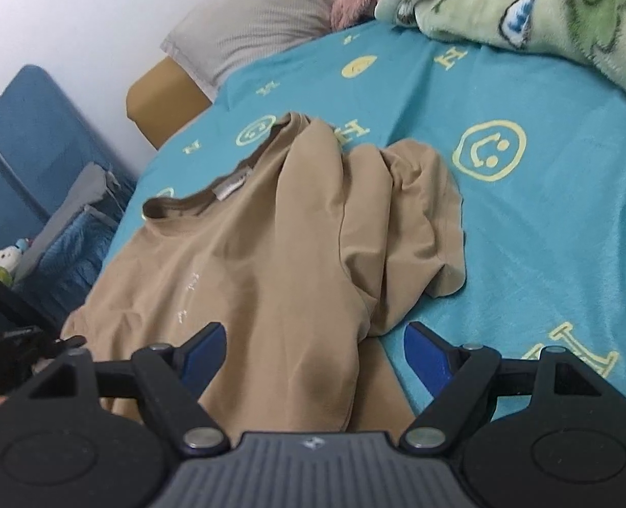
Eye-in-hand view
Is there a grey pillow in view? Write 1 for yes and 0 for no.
1
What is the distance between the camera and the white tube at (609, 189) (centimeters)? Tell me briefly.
I'd need a view that shows the white tube, and this one doesn't.
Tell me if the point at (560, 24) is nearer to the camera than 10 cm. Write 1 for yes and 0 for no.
0
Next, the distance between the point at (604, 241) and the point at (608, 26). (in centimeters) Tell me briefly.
roughly 18.0 cm
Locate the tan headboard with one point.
(162, 101)
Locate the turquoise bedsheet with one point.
(565, 208)
